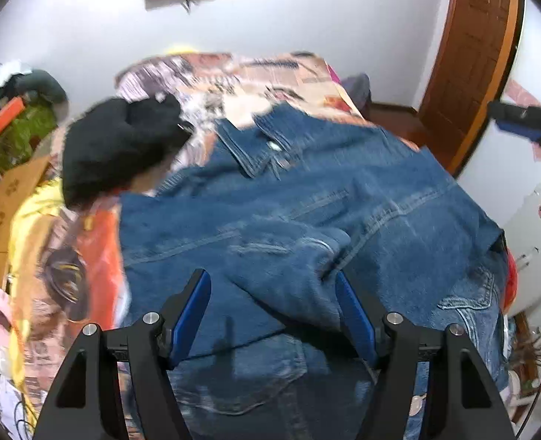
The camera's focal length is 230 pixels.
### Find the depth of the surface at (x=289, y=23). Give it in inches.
I'd say 41.4 inches.

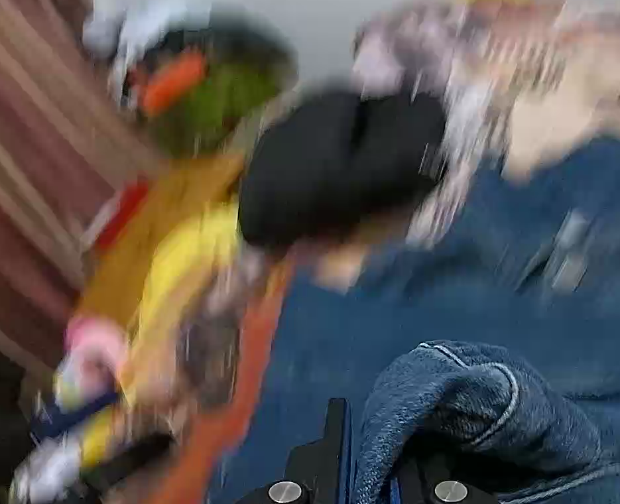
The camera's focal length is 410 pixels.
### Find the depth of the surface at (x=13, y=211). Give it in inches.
I'd say 54.0 inches.

